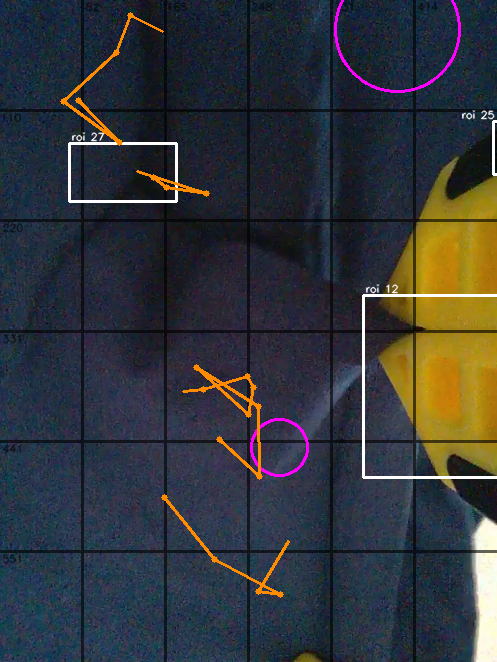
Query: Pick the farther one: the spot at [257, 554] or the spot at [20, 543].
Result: spot at [257, 554]
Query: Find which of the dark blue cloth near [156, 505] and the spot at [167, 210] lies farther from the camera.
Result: dark blue cloth near [156, 505]
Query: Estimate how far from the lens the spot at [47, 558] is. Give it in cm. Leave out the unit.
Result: 11.5
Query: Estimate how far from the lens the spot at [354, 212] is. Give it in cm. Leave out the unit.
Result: 11.0
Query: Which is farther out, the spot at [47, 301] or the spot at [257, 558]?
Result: spot at [257, 558]
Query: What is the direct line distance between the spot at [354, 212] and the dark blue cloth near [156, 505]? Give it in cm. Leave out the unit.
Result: 10.2
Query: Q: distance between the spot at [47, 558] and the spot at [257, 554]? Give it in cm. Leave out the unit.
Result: 6.6
